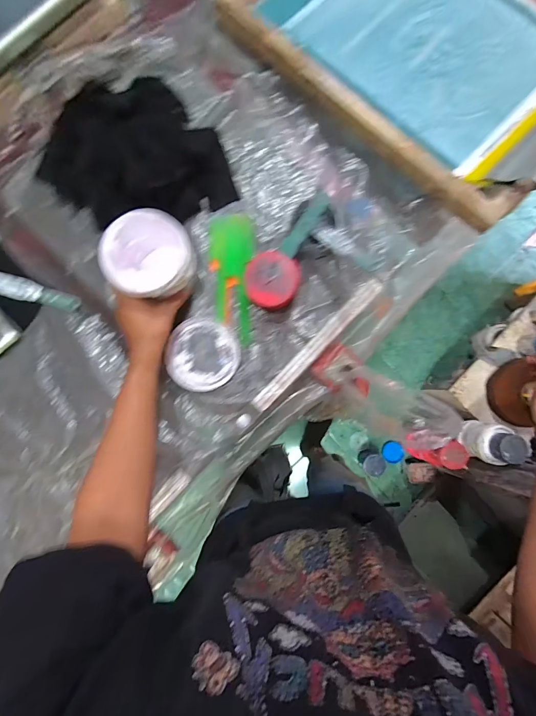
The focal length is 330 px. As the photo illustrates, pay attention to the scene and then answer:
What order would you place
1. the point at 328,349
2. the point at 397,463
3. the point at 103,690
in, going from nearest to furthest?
the point at 103,690 < the point at 328,349 < the point at 397,463

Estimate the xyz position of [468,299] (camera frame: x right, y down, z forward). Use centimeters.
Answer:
(93.4, -27.3, 155.6)

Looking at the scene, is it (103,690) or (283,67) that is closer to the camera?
(103,690)

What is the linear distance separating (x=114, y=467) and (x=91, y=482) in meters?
0.031

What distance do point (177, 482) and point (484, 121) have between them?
0.876m

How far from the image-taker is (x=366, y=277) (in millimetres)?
634

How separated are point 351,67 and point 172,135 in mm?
368

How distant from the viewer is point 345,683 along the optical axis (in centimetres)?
21.4

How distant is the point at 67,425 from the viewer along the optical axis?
61.4 centimetres

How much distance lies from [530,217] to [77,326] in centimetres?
194.1

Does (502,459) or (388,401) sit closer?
(502,459)

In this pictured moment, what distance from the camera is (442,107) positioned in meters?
0.624

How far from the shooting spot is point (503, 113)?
617 millimetres

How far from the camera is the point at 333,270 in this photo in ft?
2.069

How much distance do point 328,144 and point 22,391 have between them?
2.410 feet

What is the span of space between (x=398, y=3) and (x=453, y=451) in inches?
45.61

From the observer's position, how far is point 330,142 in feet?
2.084

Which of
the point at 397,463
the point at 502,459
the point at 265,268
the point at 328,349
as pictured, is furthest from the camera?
the point at 397,463

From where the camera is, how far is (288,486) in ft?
4.608

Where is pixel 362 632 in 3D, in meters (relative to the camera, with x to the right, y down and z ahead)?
(0.075, 0.218, 0.265)

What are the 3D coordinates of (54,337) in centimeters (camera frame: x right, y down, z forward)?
(-39.3, -3.7, 61.5)

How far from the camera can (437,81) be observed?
62.7 cm

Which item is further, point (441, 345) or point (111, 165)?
point (441, 345)
